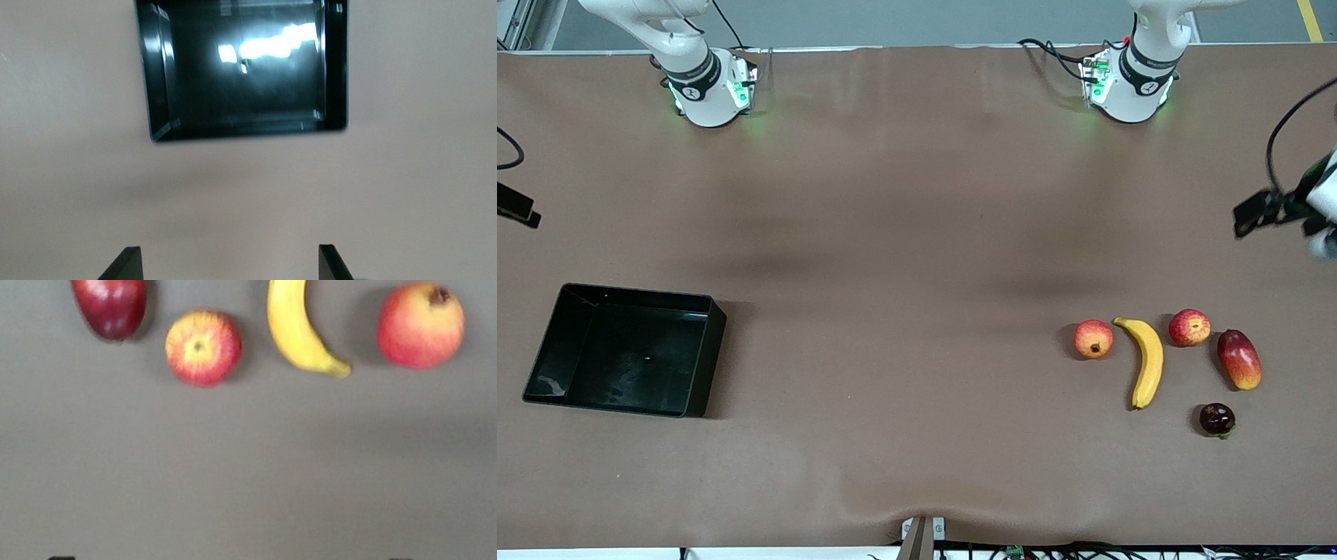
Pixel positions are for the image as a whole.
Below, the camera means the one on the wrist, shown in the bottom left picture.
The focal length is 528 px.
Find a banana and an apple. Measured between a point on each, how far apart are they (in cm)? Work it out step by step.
Banana: pixel (302, 280), depth ≈ 49.1 cm
Apple: pixel (203, 347), depth ≈ 47.8 cm
Offset across the image ≈ 11.0 cm
Depth offset = 49.1 - 47.8 = 1.3 cm
Total distance = √(offset across the image² + depth offset²) = √(11.0² + 1.3²) = 11.1 cm
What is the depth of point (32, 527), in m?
0.591
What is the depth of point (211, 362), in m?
0.479
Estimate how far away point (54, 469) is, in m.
0.576
